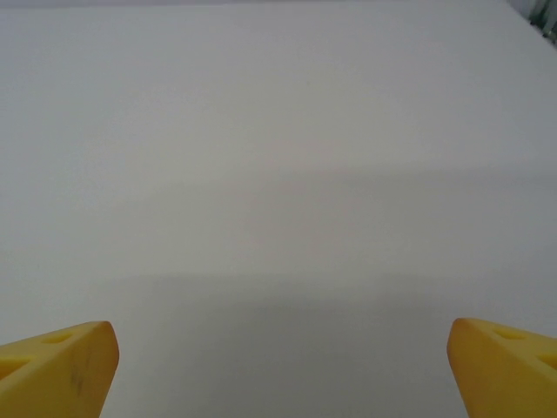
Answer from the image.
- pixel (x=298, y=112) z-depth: 25 centimeters
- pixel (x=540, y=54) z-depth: 29 centimeters
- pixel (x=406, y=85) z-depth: 27 centimeters
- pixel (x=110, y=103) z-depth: 26 centimeters
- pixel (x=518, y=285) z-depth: 16 centimeters
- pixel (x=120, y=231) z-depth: 19 centimeters
